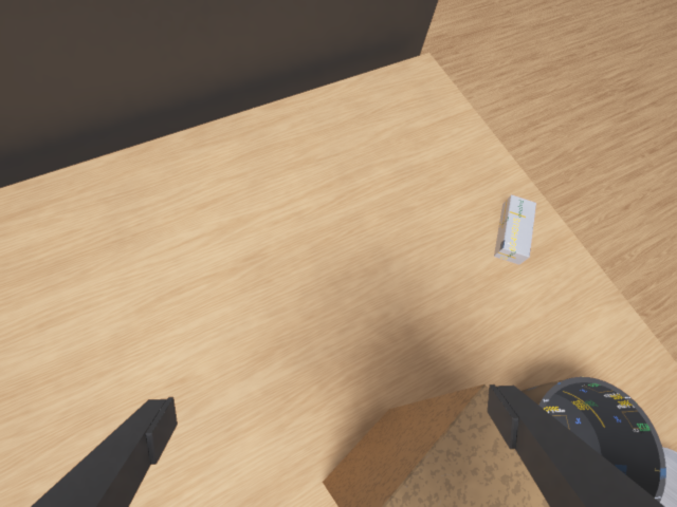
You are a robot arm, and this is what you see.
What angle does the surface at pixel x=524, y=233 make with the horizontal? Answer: 0 degrees
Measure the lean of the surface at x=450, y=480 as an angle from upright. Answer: 90 degrees
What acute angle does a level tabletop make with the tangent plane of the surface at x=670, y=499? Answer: 0 degrees
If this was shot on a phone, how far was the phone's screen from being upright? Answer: 65 degrees
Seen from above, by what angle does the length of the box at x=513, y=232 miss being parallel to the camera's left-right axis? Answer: 72 degrees
